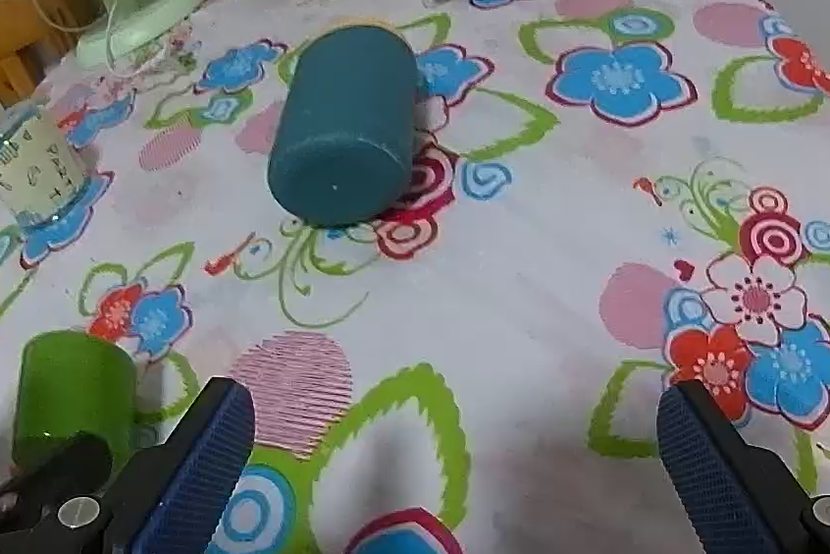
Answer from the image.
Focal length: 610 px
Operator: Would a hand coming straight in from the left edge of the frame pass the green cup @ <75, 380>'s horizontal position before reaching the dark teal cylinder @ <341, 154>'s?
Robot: yes
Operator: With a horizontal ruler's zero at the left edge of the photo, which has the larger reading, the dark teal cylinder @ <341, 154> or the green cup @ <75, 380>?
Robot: the dark teal cylinder
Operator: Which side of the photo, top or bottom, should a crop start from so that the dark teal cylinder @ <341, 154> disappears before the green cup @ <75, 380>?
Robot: top
